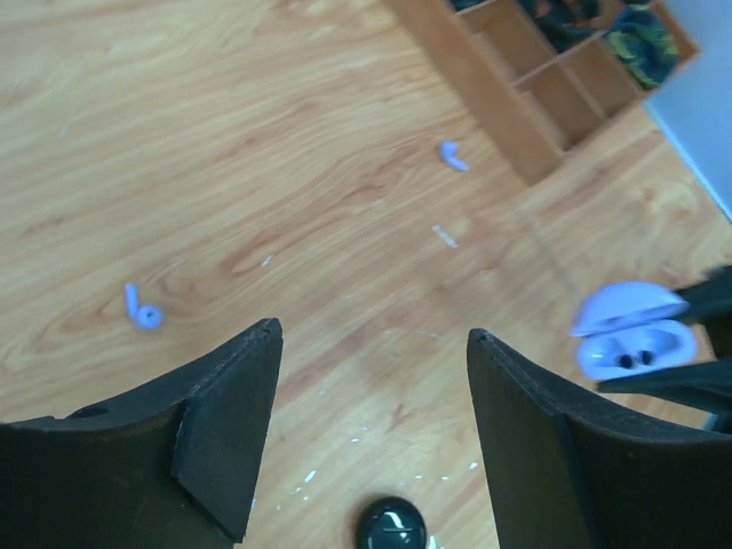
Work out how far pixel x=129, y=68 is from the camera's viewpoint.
13.2 inches

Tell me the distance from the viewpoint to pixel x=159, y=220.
12.2 inches

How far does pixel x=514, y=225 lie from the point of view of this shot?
16.7 inches

